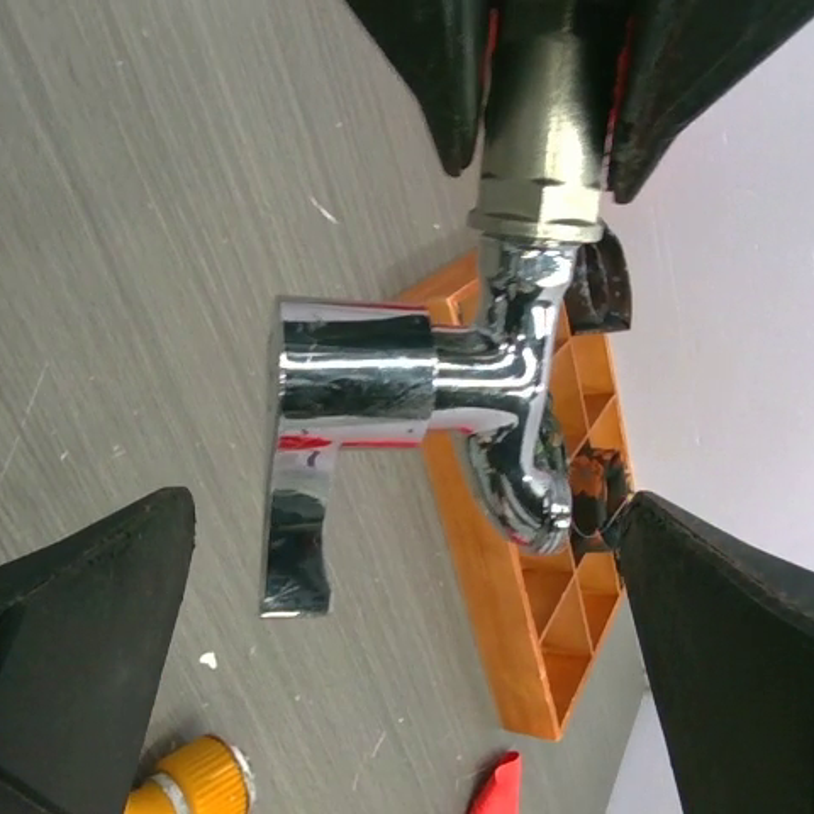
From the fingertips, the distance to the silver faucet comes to 1.2 inches.
